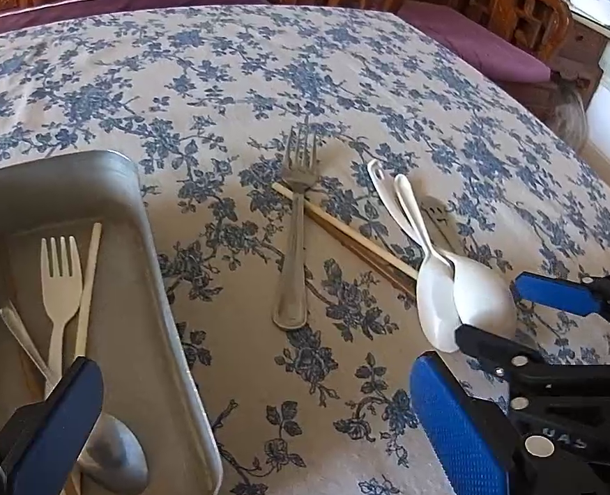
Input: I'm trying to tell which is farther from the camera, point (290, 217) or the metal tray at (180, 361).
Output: Point (290, 217)
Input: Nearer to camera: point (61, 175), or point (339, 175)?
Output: Point (61, 175)
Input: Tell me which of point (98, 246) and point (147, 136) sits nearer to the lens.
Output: Point (98, 246)
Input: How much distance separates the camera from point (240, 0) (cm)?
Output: 97.0 cm
